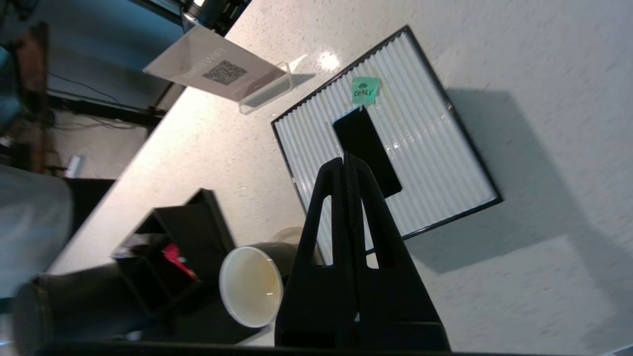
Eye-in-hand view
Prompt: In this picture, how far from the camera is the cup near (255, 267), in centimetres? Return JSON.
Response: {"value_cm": 39.2}

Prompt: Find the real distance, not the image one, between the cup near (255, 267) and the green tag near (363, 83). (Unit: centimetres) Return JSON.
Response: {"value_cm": 26.5}

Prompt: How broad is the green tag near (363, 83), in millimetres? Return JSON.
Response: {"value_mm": 18}

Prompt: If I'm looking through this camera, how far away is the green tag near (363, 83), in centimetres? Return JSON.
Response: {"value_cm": 23.2}

